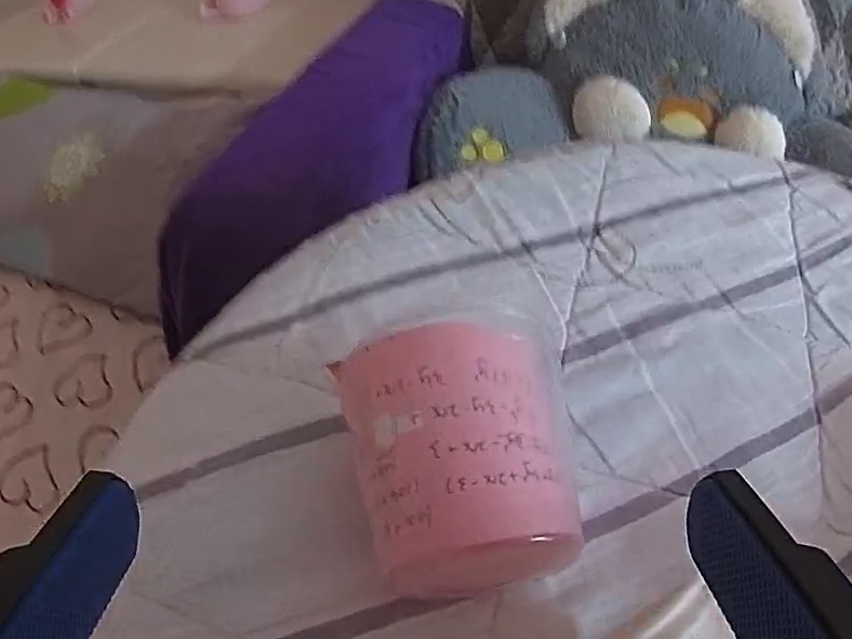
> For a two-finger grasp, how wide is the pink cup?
58 mm
